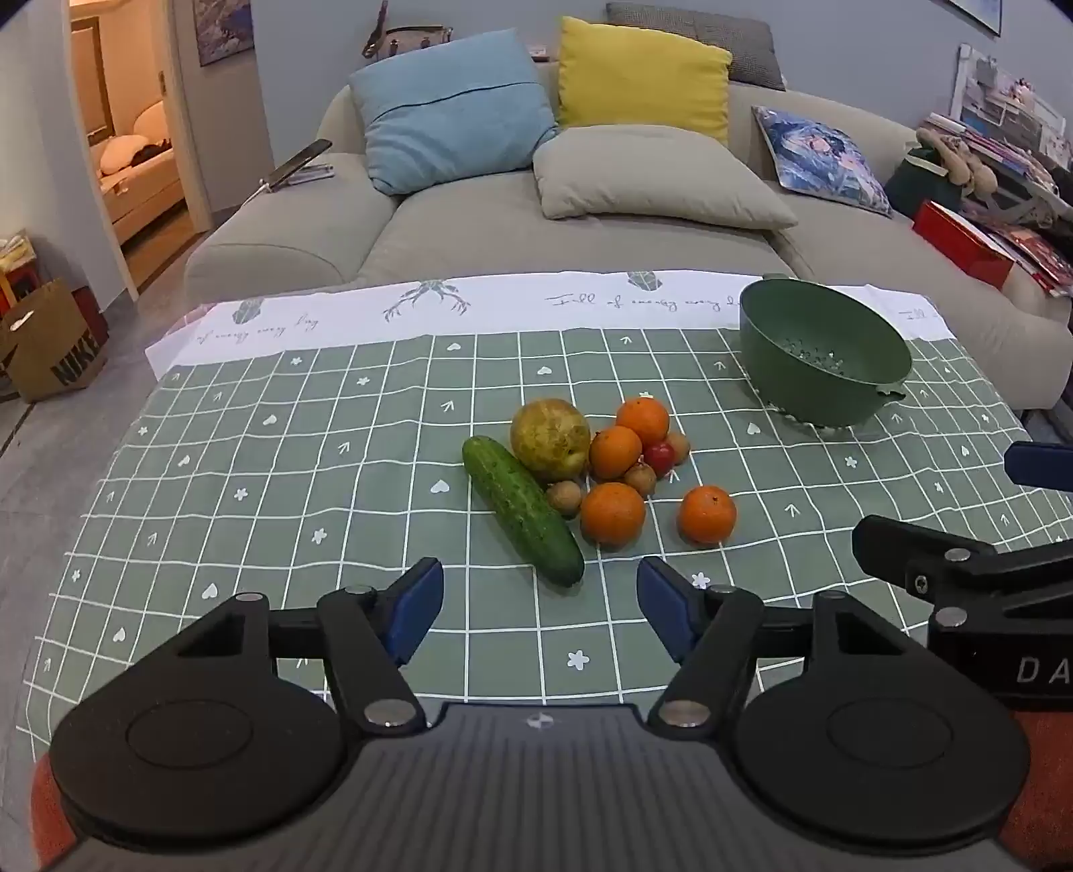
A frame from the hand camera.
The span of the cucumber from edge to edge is 0.038 m.
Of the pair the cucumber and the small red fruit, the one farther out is the small red fruit.
